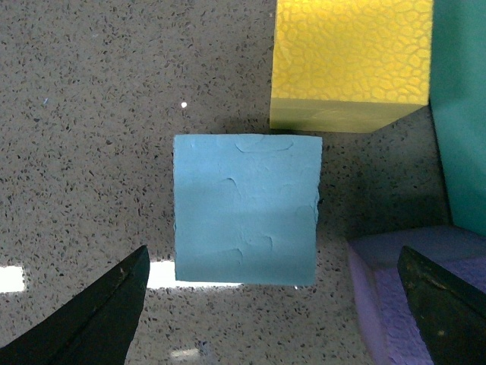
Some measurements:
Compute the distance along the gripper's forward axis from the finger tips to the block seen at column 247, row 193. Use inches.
0.9 in

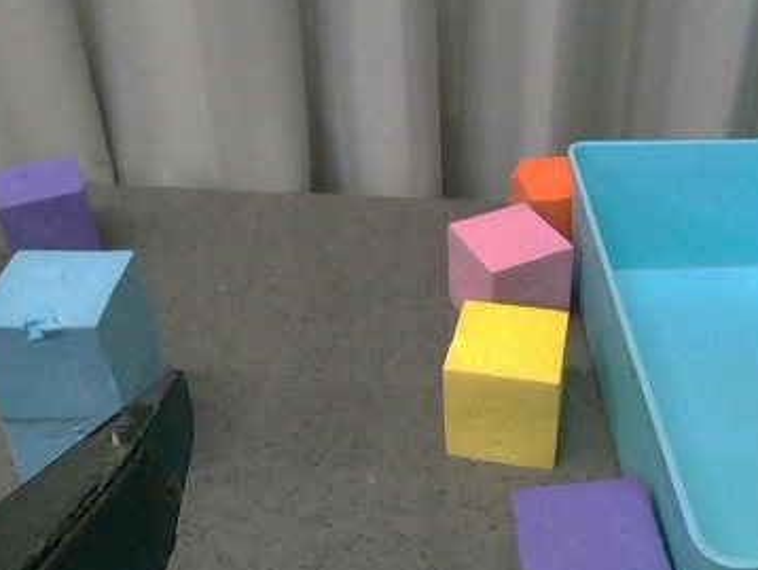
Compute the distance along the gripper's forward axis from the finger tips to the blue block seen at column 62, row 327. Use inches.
8.8 in

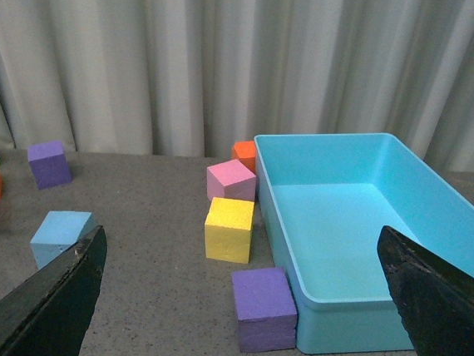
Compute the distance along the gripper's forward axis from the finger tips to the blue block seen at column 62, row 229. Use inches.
9.6 in

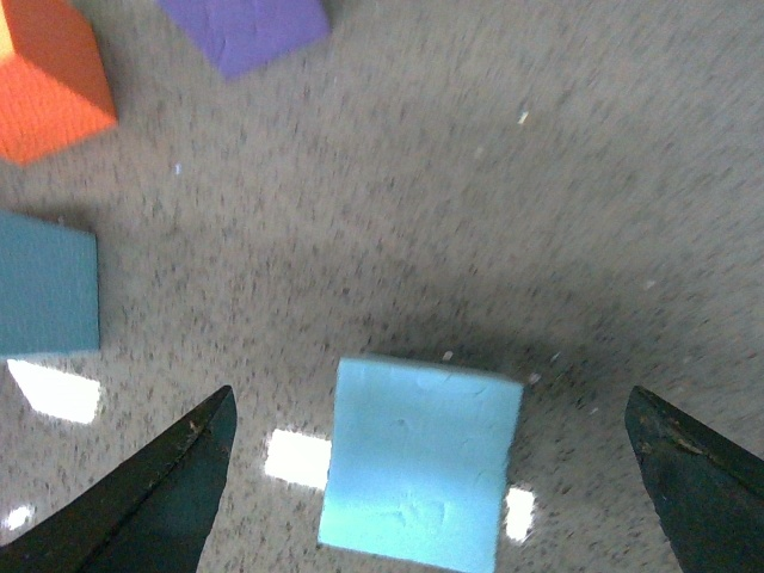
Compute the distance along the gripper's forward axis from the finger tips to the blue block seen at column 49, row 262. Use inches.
4.2 in

